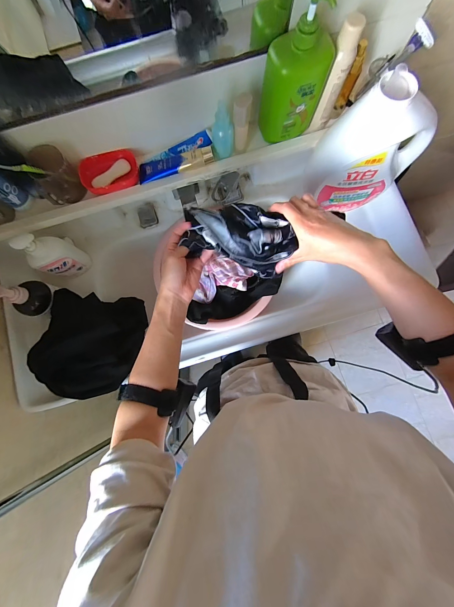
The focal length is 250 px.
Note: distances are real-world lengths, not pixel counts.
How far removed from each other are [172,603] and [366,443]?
19.0 cm

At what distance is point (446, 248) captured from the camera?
1374 millimetres

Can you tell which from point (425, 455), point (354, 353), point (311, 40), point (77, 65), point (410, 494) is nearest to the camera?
point (410, 494)

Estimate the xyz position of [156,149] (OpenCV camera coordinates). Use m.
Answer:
(-0.154, -0.337, 0.543)

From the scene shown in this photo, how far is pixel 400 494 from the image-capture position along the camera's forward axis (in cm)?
19.5

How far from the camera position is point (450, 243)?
1.390 m

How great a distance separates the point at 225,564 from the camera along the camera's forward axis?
172 millimetres

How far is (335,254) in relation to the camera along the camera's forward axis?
0.350 meters

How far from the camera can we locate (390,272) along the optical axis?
318 mm

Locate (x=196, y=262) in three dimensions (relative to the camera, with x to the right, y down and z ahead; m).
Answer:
(-0.051, -0.070, 0.423)

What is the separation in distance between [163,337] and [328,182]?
45.6cm

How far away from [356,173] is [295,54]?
22.8cm

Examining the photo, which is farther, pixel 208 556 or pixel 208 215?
pixel 208 215

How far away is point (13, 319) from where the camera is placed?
59.6 cm

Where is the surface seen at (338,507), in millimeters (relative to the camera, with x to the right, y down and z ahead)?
(79, 146, 190)

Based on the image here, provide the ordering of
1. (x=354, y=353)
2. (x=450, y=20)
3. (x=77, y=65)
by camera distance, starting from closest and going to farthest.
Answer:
(x=450, y=20), (x=77, y=65), (x=354, y=353)

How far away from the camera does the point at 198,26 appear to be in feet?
1.840

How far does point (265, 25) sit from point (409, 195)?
143.3 cm

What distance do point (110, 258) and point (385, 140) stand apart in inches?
25.21

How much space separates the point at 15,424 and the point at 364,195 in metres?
0.910

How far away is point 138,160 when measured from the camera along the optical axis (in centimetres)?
54.2

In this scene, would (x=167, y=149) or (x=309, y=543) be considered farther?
(x=167, y=149)
